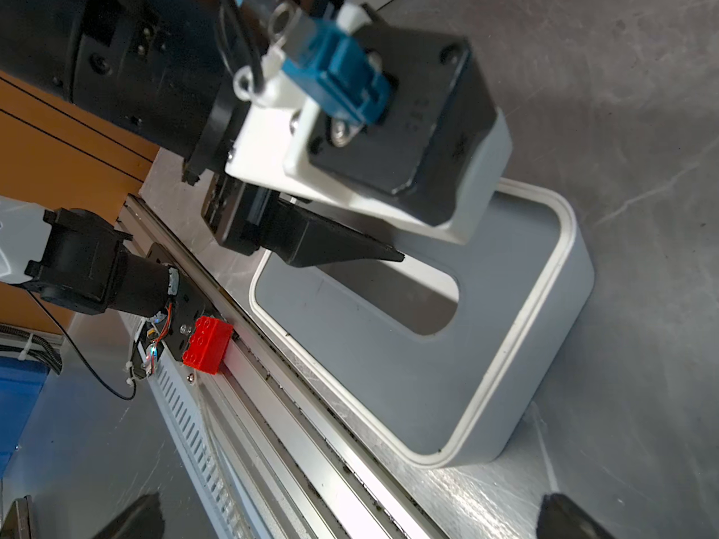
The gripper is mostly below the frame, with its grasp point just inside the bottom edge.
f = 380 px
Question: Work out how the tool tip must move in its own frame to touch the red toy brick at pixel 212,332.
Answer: left by 136 mm, down by 105 mm, forward by 253 mm

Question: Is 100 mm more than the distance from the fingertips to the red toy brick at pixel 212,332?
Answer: no

